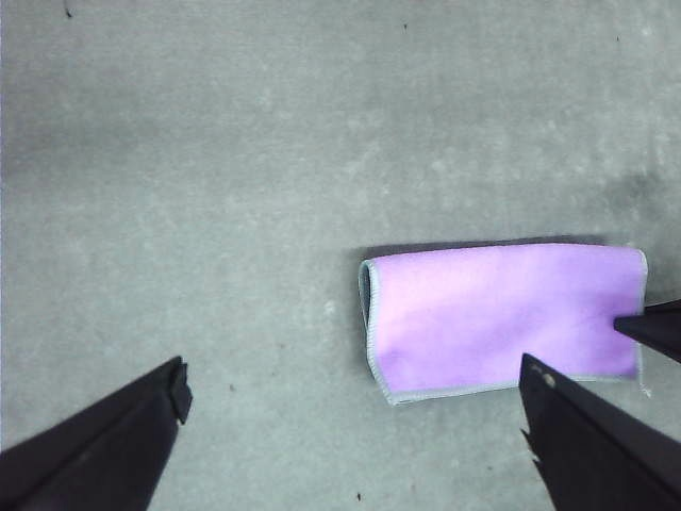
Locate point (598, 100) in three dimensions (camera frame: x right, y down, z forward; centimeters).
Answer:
(22.9, -14.5, 45.7)

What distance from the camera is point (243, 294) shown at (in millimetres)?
336

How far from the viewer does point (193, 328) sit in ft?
1.061

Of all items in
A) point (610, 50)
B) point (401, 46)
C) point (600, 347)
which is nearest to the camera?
point (401, 46)

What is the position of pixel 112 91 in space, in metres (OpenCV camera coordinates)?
(-0.157, -0.106, 0.315)

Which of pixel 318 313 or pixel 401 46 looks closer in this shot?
pixel 318 313

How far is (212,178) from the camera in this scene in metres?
0.333

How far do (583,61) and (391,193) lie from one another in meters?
0.240

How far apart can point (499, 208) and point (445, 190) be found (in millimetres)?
54

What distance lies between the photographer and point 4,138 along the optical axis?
0.293m

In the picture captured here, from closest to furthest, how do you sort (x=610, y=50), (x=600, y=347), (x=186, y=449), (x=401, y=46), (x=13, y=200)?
1. (x=13, y=200)
2. (x=186, y=449)
3. (x=401, y=46)
4. (x=600, y=347)
5. (x=610, y=50)

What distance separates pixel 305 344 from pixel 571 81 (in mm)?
339

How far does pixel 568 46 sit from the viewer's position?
0.449 meters

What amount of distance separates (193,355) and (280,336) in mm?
59

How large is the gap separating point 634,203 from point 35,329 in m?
0.500

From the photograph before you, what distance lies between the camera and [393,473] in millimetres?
365

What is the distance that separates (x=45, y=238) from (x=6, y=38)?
0.412ft

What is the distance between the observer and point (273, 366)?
0.340 metres

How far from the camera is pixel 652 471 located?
7.6cm

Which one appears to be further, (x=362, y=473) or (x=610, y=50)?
(x=610, y=50)

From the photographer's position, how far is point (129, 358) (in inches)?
12.17

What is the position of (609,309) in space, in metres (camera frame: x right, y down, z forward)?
(0.228, 0.049, 0.435)
